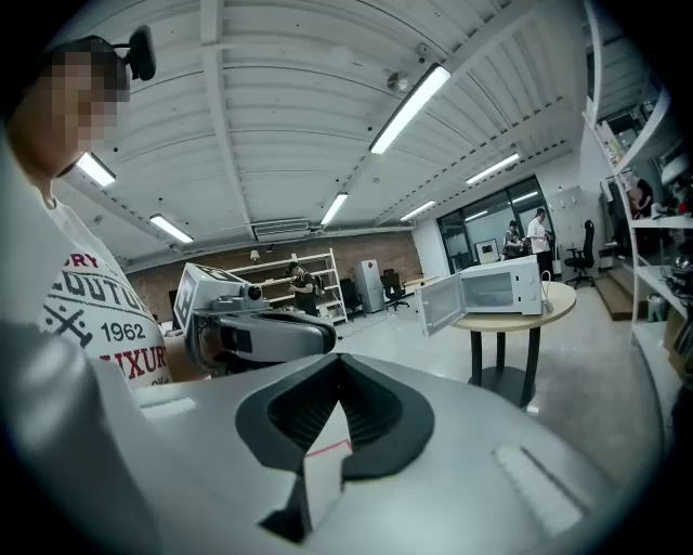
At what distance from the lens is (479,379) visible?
94.5cm

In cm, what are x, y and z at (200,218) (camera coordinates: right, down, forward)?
(-308.7, -121.8, 276.2)

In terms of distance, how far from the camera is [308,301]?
3090mm

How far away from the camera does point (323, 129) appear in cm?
172.4

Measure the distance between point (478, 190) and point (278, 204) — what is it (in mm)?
5982

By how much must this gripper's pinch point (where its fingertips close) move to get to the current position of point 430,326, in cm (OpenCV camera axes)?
(44.5, 21.0, 64.4)

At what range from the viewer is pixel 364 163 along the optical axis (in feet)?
8.34

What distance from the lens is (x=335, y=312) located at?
185.89 inches

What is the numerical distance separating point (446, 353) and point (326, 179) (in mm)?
3557

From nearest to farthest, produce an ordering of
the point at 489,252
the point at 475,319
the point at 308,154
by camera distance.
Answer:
the point at 475,319
the point at 308,154
the point at 489,252

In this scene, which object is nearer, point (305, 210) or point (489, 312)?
point (489, 312)

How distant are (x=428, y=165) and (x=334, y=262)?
3.44 metres

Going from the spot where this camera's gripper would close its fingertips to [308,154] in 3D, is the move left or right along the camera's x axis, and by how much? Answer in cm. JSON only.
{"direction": "left", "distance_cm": 54.0}

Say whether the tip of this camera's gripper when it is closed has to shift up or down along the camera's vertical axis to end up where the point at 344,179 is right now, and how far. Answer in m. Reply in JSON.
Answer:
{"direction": "up", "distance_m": 1.992}

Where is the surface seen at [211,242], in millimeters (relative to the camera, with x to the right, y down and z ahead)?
(-3699, -912, 3807)

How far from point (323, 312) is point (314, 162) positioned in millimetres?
3467

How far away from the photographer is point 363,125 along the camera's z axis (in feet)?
5.73

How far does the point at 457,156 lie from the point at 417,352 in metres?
3.87

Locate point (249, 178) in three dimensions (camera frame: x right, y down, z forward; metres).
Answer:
(-1.565, -1.603, 2.266)

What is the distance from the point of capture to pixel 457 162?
109.23 inches

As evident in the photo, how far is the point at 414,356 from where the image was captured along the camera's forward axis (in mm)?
2071

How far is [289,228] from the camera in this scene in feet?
13.91

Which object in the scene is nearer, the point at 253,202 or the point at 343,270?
the point at 253,202

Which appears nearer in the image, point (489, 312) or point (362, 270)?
point (489, 312)

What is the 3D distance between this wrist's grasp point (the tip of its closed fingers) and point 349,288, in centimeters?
505.4

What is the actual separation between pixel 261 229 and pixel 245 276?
54.90 inches

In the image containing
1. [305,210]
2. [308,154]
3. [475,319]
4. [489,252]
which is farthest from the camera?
[305,210]
